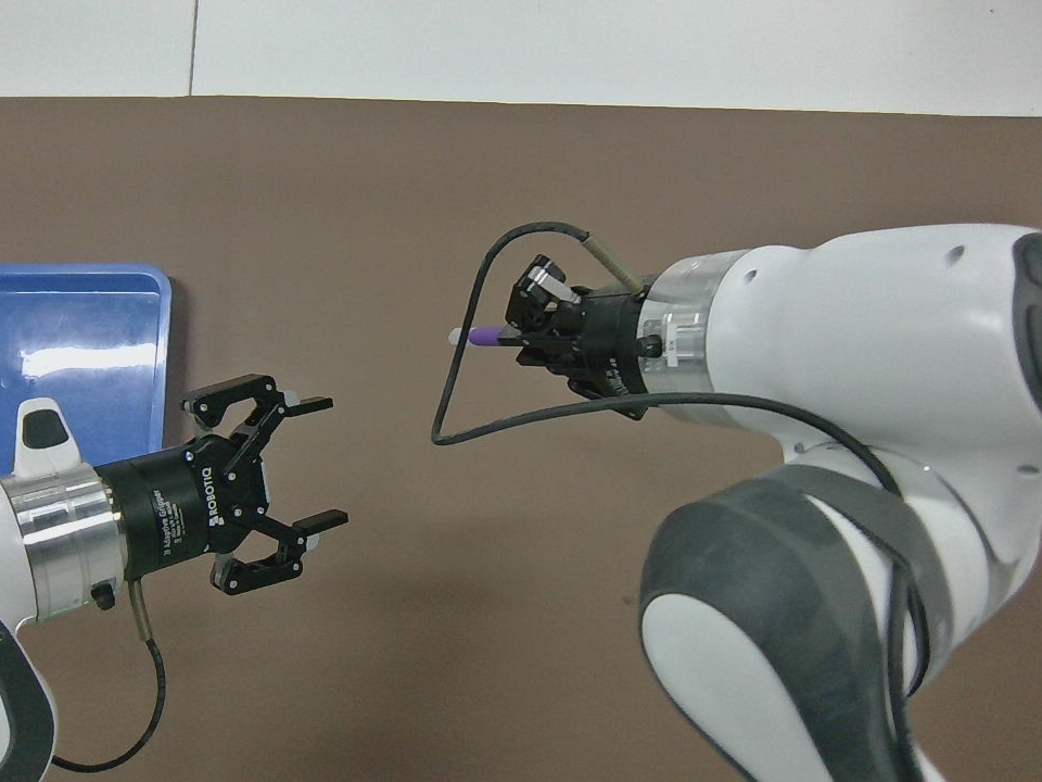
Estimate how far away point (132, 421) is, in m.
0.860
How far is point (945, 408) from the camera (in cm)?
25.9
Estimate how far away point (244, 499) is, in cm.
52.4
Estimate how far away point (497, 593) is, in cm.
85.0
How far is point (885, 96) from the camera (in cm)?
94.0
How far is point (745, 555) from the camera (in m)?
0.259
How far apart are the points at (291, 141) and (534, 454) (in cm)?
49.2
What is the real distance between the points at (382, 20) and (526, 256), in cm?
35.9
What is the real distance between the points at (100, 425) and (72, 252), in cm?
21.6
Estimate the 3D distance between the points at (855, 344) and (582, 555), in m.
0.617
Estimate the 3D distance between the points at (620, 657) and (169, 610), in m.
0.511
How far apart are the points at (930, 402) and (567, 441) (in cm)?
62.6
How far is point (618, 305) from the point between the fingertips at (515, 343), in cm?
16.1
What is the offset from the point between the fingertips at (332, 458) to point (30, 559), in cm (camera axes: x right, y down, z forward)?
-12.6, 3.9, -17.7
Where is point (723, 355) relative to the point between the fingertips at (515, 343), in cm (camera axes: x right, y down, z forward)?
8.9, 2.0, -22.5
